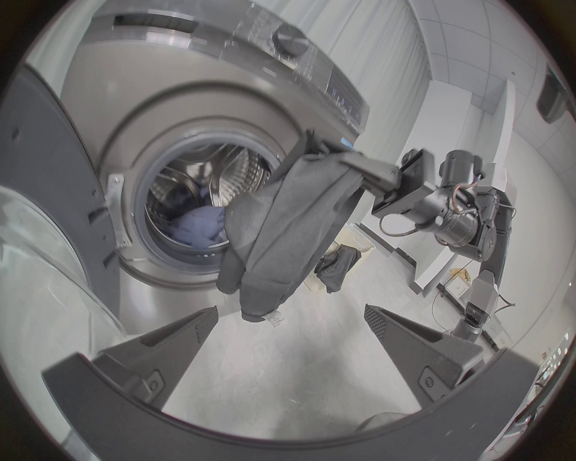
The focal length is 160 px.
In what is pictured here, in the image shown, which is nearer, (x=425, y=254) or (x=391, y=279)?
(x=391, y=279)

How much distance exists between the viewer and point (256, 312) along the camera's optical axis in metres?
0.170

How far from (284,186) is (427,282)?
194.5 cm

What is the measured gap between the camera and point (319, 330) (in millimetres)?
660

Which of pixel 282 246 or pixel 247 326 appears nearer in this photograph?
pixel 282 246

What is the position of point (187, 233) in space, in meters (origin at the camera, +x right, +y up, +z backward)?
(-0.276, -0.012, -0.382)

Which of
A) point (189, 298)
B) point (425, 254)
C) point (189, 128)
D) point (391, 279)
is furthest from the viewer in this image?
point (425, 254)

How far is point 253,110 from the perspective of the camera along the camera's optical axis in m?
0.208

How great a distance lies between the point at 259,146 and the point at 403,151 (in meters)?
2.500

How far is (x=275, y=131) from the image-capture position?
0.254 m

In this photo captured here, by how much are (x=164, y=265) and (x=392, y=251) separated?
268.9cm

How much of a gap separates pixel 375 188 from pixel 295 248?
0.118m

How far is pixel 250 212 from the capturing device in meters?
0.170

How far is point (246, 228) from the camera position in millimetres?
170

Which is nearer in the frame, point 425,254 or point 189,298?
point 189,298

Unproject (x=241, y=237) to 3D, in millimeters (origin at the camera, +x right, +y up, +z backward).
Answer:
(-53, -9, -172)

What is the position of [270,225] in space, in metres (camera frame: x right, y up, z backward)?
(-0.019, 0.004, -0.164)

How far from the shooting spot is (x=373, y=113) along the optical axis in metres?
1.078

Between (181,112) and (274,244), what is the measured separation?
0.717 feet

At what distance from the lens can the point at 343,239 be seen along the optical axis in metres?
1.079

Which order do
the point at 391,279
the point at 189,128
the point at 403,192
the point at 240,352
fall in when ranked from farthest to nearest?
the point at 391,279 > the point at 240,352 > the point at 189,128 > the point at 403,192

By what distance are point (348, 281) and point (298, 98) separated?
1152 millimetres

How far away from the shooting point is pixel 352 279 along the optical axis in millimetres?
1135
